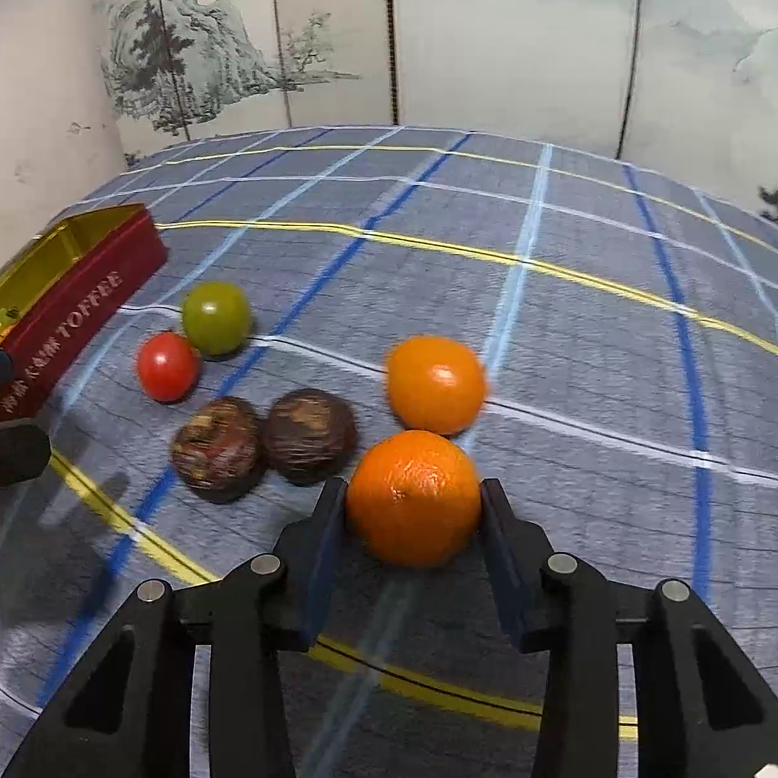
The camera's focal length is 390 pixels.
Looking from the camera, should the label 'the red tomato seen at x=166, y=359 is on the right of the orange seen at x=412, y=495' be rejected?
Yes.
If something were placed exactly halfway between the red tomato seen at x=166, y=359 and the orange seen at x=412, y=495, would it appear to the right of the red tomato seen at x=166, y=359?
Yes.
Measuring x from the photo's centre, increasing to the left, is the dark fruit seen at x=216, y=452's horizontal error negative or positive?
Positive.
